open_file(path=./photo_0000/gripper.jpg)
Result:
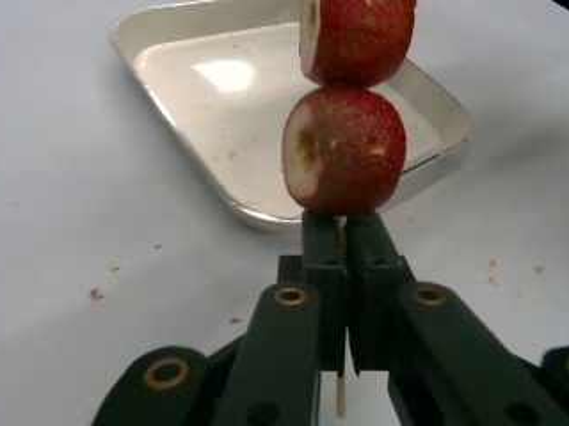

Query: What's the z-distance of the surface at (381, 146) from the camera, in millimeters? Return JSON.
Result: {"estimate_mm": 79}
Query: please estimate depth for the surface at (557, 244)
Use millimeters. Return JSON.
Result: {"estimate_mm": 190}
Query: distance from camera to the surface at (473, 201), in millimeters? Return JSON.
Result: {"estimate_mm": 195}
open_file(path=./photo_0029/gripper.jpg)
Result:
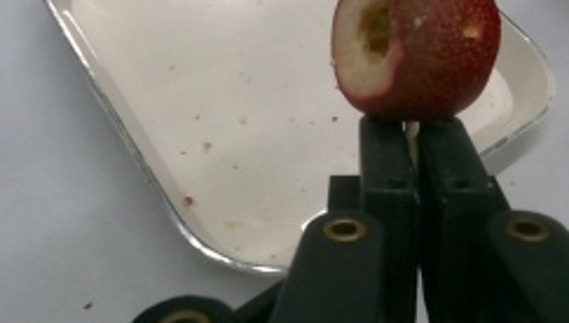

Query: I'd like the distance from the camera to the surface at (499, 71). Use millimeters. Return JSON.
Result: {"estimate_mm": 199}
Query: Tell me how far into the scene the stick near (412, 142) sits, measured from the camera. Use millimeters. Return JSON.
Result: {"estimate_mm": 89}
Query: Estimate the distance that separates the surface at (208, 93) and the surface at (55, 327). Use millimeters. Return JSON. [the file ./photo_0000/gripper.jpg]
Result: {"estimate_mm": 127}
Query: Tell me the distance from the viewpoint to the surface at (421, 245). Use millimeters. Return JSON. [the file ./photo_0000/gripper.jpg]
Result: {"estimate_mm": 171}
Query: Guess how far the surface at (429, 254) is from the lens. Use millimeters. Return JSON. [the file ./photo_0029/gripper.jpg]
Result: {"estimate_mm": 77}
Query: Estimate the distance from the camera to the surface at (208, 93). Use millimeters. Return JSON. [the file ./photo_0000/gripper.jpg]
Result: {"estimate_mm": 198}
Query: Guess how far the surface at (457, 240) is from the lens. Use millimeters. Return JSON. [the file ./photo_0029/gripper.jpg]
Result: {"estimate_mm": 72}
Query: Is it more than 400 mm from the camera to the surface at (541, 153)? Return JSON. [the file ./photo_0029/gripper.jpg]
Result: {"estimate": false}
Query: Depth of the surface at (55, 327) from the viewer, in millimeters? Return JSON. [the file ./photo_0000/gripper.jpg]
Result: {"estimate_mm": 122}
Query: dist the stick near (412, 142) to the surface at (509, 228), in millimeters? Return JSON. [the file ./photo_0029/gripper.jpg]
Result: {"estimate_mm": 27}
